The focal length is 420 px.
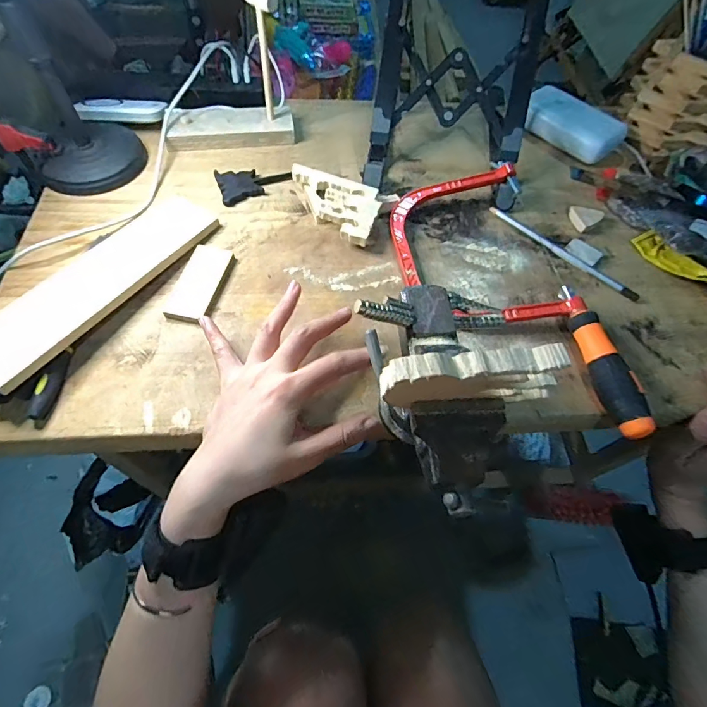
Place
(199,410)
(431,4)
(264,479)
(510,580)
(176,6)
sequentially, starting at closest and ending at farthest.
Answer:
(264,479), (199,410), (510,580), (176,6), (431,4)

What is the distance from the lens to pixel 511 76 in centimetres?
44.6

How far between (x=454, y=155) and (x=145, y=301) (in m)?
0.383

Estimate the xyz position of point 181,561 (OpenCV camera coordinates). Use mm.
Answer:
(-108, 131, 263)

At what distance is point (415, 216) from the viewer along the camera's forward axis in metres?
0.442

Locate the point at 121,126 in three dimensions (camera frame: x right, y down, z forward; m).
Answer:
(-0.259, -0.253, 0.466)

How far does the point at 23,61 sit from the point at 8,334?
150.5cm

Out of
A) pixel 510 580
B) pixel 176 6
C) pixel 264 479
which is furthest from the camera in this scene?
pixel 176 6

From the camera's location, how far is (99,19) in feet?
4.353

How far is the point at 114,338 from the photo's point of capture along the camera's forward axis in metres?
0.345

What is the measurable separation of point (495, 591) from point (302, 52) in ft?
4.899

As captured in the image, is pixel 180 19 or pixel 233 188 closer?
pixel 233 188

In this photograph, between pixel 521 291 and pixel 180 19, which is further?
pixel 180 19

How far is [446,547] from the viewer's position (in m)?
0.846

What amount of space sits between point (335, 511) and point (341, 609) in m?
0.183

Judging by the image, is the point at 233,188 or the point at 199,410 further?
the point at 233,188

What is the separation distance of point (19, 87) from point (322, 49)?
923 mm

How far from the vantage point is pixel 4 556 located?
76.5 centimetres

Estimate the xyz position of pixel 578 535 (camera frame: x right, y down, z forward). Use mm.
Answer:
(435, 352, 805)

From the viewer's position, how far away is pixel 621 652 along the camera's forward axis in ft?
2.443

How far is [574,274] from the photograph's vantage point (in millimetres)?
414

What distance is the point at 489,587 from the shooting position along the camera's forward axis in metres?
0.824

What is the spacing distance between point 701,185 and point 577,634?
0.772 meters
